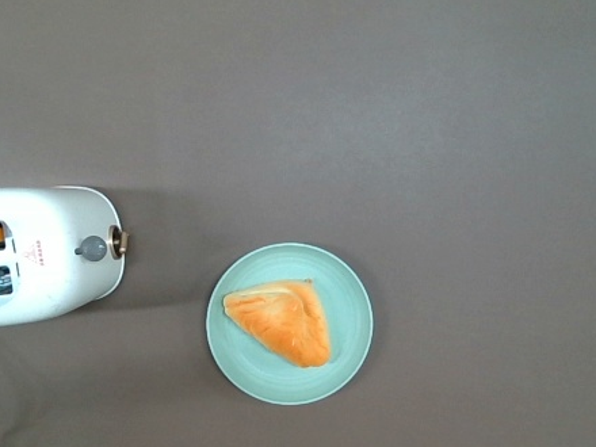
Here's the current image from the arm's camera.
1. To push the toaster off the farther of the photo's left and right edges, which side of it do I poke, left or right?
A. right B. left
B
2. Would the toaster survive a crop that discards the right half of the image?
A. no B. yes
B
